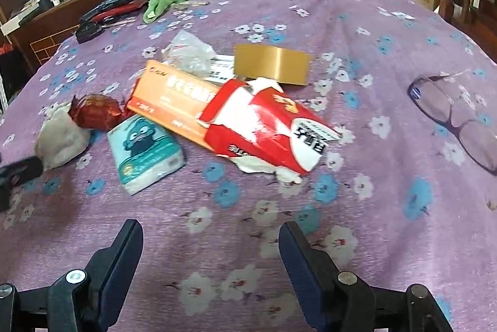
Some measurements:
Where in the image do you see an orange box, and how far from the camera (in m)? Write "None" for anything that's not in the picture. <172, 103>, 0.21 metres
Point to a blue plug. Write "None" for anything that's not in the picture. None
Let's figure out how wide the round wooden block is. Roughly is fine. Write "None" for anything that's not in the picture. None
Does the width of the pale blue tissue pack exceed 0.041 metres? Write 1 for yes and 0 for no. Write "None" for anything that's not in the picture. 1
